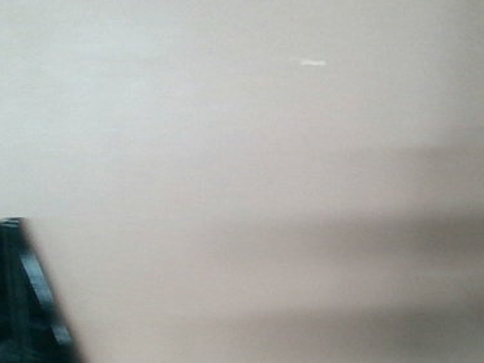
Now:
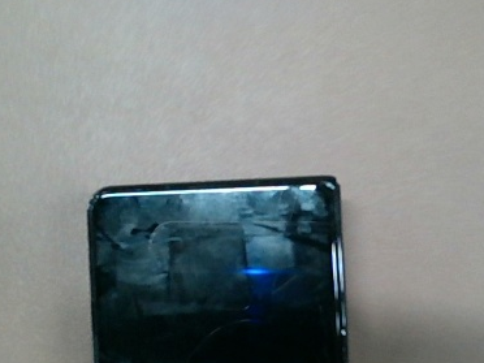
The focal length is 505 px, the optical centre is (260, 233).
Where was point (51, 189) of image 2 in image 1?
out of view
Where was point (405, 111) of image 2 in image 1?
[35, 169]
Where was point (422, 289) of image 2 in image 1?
[67, 246]
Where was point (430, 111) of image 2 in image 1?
[45, 167]
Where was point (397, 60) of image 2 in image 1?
[24, 147]
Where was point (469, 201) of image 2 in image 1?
[74, 202]
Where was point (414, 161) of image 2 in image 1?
[46, 191]
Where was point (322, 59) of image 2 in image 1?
out of view
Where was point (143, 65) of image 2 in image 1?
out of view
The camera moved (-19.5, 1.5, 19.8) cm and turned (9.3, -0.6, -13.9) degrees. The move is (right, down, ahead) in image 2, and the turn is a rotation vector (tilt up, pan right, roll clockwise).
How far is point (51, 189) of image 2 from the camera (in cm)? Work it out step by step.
In image 1: out of view, so can't triangulate
Depth by eye ≈ 16.8 cm
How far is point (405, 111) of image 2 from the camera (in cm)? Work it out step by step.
In image 1: (35, 169)
Lens distortion: small
Corrected for the turn = (35, 169) rotated by (-9.3, 0.6, 13.9) degrees = (56, 200)
Disparity in x = 56 - 405 = -349 px
Pixels from centre = 56 - 260 = -204 px
Depth = (focal length × move right - pixels from centre × move ahead) / disparity = (505 × (-19.5) - (-204) × 19.8) / (-349) = (-9847.5 - (-4039.2)) / (-349) = -5808.3 / (-349) = 16.6 cm
